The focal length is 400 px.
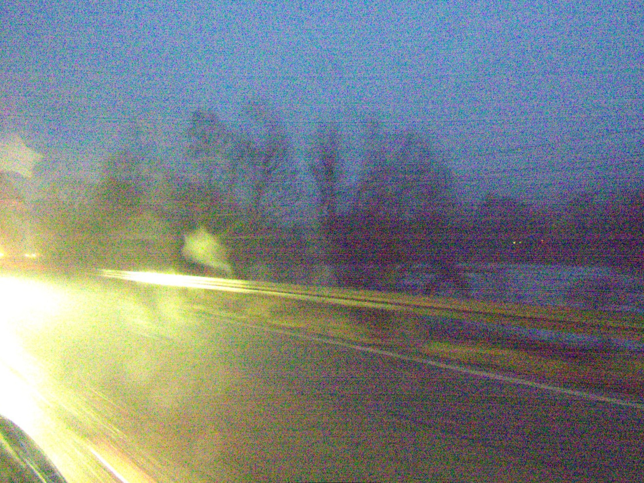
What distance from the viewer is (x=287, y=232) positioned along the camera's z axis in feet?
152

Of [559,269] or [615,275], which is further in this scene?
[615,275]

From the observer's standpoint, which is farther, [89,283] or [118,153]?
[118,153]

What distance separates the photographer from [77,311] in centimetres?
976

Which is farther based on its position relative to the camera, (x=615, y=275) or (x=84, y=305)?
(x=615, y=275)

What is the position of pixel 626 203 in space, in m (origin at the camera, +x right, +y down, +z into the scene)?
(21.84, -2.69, 27.84)

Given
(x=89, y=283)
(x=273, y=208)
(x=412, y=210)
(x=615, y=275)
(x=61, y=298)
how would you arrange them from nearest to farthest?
(x=61, y=298) → (x=89, y=283) → (x=615, y=275) → (x=412, y=210) → (x=273, y=208)

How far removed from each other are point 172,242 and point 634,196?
186 ft

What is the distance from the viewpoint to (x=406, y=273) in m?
36.2

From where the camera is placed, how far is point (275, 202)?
1903 inches

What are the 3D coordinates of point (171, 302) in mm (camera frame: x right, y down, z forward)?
(-4455, 1756, 12132)

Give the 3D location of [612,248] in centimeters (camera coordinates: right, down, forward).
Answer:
(2149, 46, 2876)

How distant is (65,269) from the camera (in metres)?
18.1

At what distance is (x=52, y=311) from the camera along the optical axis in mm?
9868

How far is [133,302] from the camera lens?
38.5 feet

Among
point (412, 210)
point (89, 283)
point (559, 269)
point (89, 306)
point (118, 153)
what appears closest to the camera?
point (89, 306)

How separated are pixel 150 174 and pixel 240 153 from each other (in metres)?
81.9

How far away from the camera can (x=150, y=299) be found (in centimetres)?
1303

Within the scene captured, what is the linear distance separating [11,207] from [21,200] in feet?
8.30

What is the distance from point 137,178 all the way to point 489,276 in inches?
2486

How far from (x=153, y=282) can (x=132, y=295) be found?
1.83 metres

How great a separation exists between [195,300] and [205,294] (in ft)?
0.98

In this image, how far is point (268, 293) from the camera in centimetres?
851
